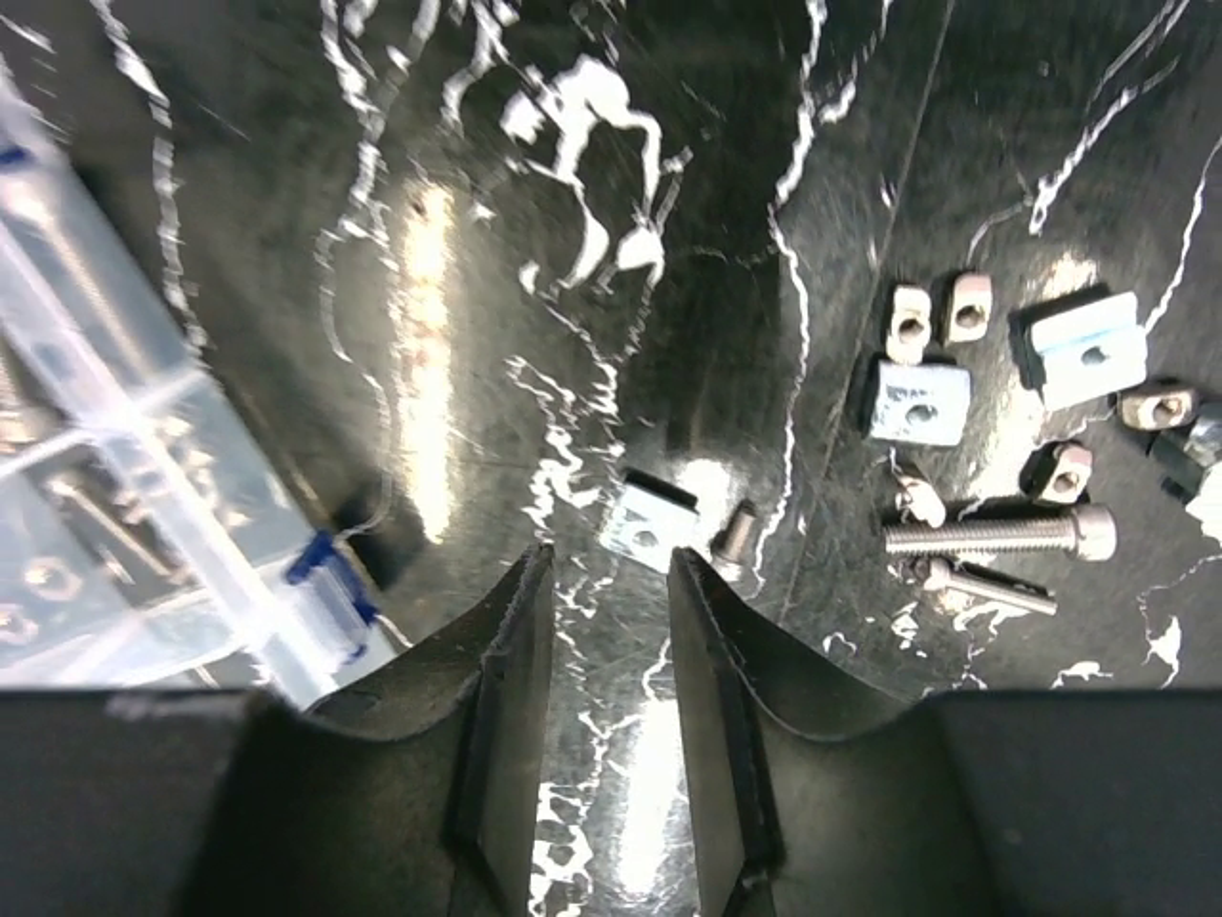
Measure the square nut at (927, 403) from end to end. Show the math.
True size ≈ 2.0 cm
Opposite edges: (875, 397), (968, 408)
Apparent size = sqrt((968 - 875)^2 + (408 - 397)^2) = 94 px
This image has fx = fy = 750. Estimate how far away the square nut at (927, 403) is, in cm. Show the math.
Depth = focal length * true size / apparent size = 750 * 2.0 / 94 = 16.0 cm
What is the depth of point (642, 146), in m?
0.146
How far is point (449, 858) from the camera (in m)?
0.061
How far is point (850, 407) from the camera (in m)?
0.166
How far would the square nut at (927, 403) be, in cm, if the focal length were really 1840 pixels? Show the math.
Depth = focal length * true size / apparent size = 1840 * 2.0 / 94 = 39.1 cm
